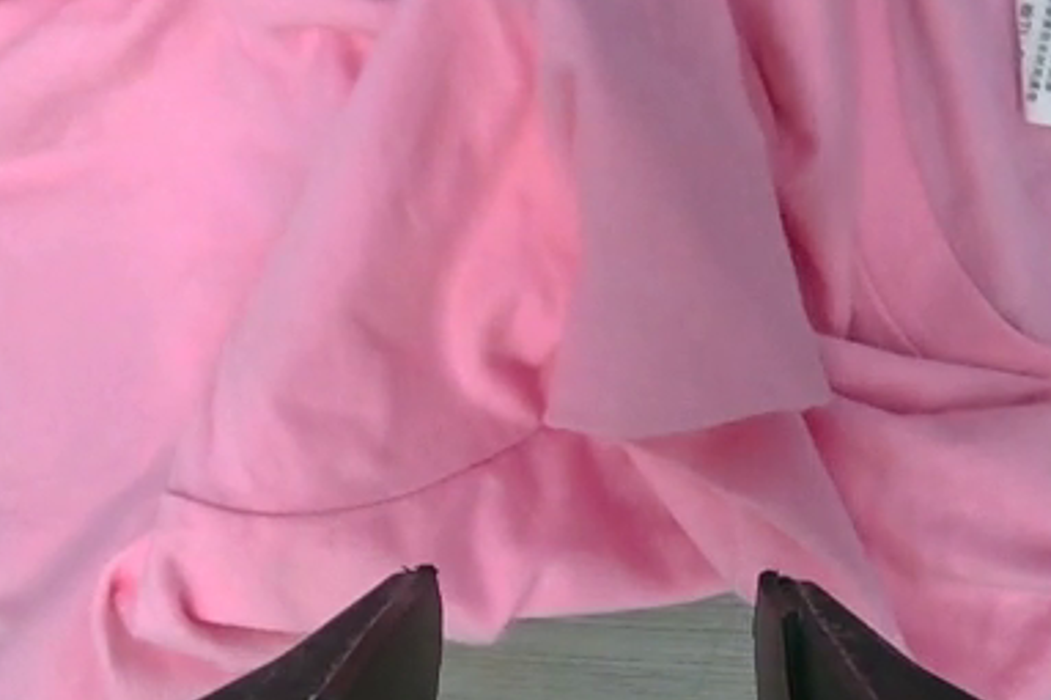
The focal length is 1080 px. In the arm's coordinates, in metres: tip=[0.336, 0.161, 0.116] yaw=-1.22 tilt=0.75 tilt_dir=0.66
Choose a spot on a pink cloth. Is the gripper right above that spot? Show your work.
Pink cloth: at (245, 363)
Going straight down, the gripper lands at: (698, 511)
Offset right in the picture ~ -0.084 m
Offset up in the picture ~ 0.029 m
Picture right, in the arm's axes = (cos(yaw), sin(yaw)) = (cos(-1.22), sin(-1.22)) = (0.344, -0.939)
Picture up, in the arm's axes = (-sin(yaw), cos(yaw)) = (0.939, 0.344)
Move = offset right * picture right + offset up * picture up = -0.084 * (0.344, -0.939) + 0.029 * (0.939, 0.344) = (-0.002, 0.089) m
Goal = tip + move = (0.336, 0.161) + (-0.002, 0.089) = (0.334, 0.250) m
Length of the move = sqrt((-0.002)**2 + 0.089**2) = 0.089 m
Lined up (within 0.02 m)? 0.089 >= 0.02, so no
